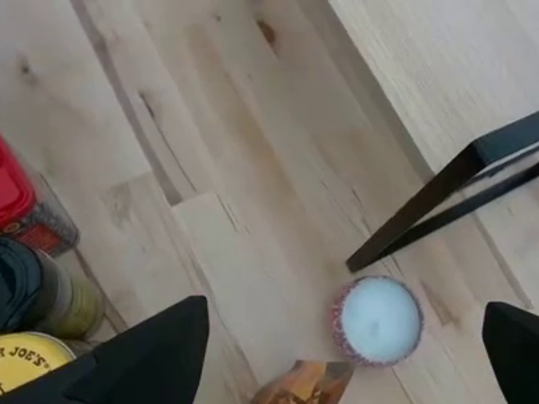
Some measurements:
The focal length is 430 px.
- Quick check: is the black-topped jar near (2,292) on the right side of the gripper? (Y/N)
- N
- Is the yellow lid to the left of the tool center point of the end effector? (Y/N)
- Y
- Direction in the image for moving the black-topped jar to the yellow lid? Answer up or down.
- down
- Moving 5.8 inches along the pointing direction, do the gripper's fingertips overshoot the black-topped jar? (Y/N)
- Y
